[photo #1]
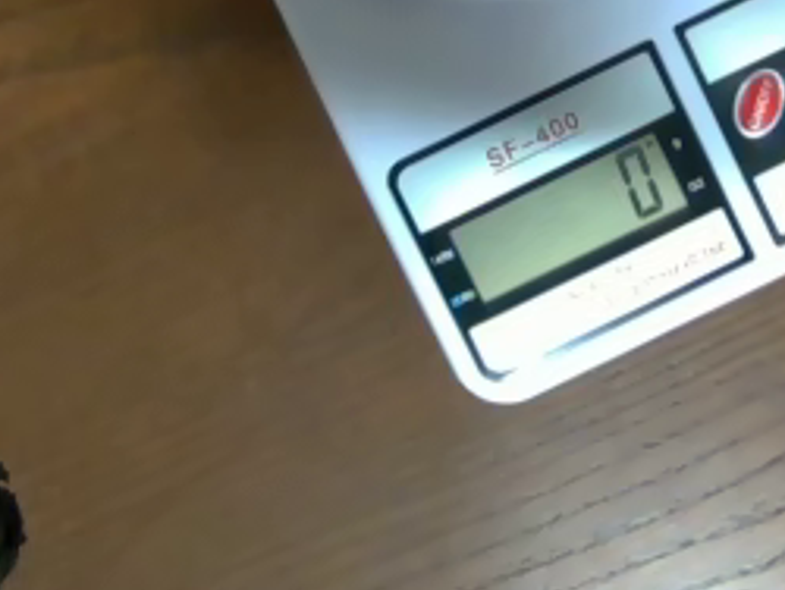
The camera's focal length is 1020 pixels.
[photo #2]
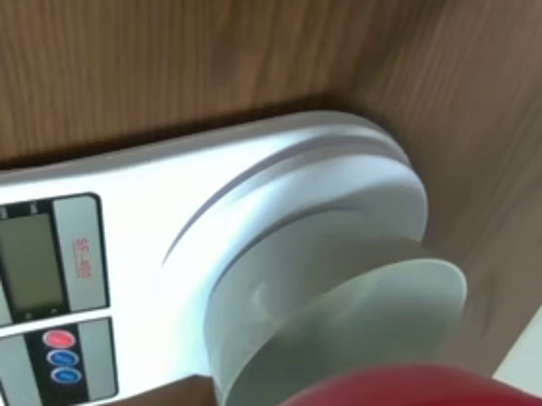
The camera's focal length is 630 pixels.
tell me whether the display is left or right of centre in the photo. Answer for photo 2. left
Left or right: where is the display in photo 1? right
